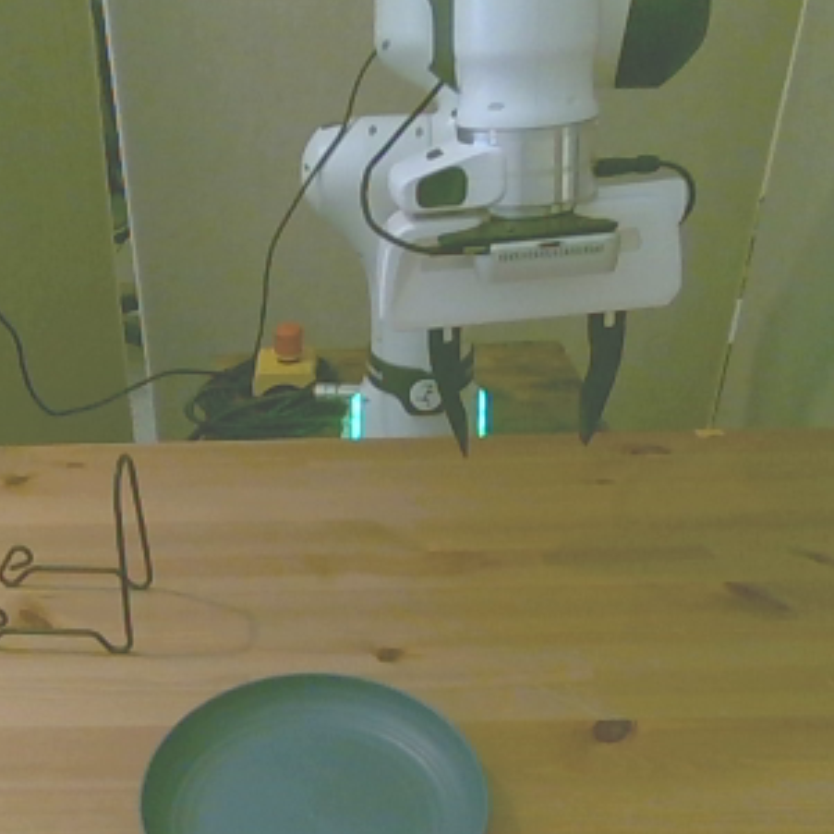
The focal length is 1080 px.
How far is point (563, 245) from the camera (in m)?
0.690
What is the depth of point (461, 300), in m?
0.705
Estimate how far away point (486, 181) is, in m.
0.651
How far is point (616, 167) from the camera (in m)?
0.678
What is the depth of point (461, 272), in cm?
69.7
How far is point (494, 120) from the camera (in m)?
0.639
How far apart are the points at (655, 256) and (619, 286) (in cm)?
2.8
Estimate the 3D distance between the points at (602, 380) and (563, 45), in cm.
22.4
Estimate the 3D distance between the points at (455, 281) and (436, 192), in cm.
6.3
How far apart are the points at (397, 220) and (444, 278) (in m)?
0.048
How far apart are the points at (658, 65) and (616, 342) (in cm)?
17.7
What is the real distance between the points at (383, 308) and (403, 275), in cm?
2.5
